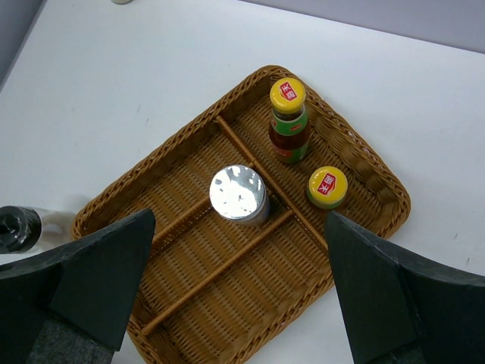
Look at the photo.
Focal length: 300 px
How far the fingers are from the wicker tray near (363, 162)? I need it in mm. Tell me briefly.
That's about 309 millimeters.

